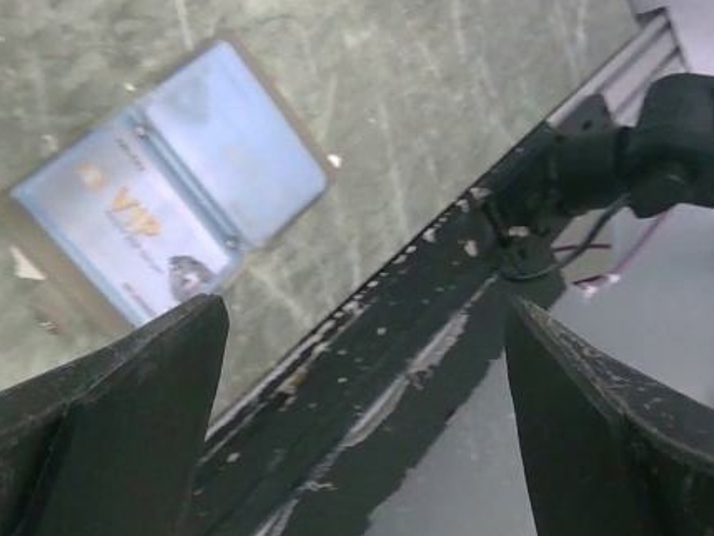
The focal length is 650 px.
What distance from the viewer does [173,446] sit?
0.123m

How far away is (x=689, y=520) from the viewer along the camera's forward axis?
0.221 feet

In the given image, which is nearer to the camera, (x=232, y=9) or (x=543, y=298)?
(x=232, y=9)

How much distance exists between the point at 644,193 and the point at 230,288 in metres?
0.286

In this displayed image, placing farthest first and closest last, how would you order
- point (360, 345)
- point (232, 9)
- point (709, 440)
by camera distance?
point (360, 345), point (232, 9), point (709, 440)

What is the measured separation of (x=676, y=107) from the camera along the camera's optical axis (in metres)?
0.416

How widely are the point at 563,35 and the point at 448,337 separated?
0.989 feet

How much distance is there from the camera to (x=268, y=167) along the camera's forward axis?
1.160 ft

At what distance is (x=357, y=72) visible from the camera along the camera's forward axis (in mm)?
411

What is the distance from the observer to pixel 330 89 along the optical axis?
1.305 feet

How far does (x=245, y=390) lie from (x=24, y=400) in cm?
27.1

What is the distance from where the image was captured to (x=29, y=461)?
7.6 centimetres

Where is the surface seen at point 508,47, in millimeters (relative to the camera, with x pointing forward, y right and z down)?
(507, 121, -177)

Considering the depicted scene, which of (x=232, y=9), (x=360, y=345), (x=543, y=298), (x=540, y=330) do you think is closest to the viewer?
(x=540, y=330)

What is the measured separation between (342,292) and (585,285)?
0.254 m

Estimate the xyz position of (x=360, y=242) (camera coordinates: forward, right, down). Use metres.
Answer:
(0.407, 0.002, -0.016)

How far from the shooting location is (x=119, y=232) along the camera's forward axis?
308 mm

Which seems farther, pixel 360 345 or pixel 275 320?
pixel 360 345

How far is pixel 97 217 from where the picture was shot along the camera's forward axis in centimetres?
30.3

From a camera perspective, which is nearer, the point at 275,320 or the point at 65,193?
the point at 65,193

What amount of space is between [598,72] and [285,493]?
0.462 meters

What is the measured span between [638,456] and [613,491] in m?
0.011

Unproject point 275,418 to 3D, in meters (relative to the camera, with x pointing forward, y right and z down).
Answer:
(0.365, -0.044, 0.082)
